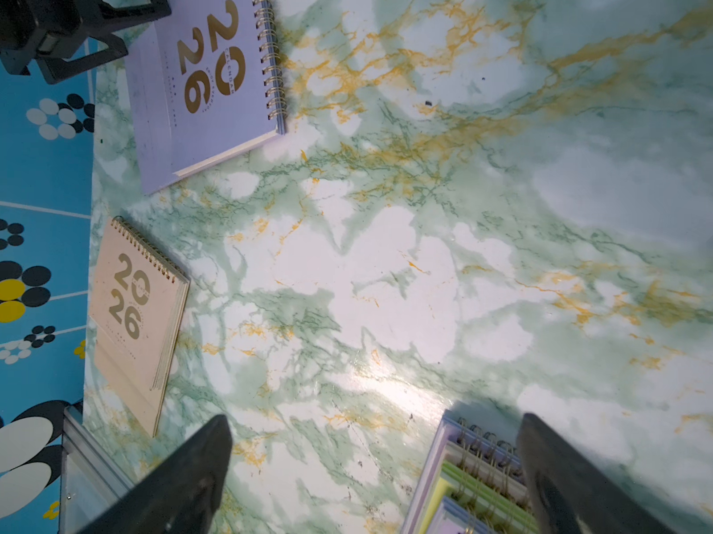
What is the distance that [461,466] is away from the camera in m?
0.170

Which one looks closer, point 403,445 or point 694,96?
point 694,96

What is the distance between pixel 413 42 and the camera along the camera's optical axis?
0.624 ft

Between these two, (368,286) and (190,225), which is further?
(190,225)

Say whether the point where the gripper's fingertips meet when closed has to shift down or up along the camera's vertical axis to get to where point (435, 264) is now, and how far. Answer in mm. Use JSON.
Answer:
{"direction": "up", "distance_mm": 51}

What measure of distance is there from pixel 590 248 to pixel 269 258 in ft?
0.744

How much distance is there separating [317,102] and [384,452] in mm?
252

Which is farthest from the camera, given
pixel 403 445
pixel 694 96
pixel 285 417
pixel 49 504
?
pixel 49 504

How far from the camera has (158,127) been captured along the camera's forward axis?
32.1 centimetres

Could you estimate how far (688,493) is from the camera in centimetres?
14.6

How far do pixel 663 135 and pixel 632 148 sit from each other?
13mm

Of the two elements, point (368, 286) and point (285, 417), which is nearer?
point (368, 286)

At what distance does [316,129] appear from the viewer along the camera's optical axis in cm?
22.9

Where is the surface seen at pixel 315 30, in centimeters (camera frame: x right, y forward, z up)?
(-3.0, 22.3, 16.7)

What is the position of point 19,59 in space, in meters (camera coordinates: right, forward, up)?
(-0.268, 0.245, 0.154)

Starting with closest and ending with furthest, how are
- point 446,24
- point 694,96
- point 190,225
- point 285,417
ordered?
point 694,96 → point 446,24 → point 285,417 → point 190,225

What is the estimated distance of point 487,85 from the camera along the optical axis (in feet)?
0.567

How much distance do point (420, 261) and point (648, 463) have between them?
0.510ft

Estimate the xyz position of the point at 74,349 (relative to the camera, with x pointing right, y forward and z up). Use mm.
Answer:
(-441, 484, -120)

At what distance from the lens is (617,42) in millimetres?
145

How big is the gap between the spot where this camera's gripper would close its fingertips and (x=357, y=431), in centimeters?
15.5

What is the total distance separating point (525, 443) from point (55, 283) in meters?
0.594

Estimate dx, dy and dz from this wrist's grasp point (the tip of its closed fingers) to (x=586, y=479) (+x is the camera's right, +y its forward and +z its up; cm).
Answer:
(4.7, -3.1, 0.5)

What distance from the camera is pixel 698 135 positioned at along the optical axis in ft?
0.440

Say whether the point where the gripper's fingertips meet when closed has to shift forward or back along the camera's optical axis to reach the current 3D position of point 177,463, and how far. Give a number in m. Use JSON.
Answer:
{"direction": "back", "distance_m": 0.017}

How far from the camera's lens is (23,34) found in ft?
0.730

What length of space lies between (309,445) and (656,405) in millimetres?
234
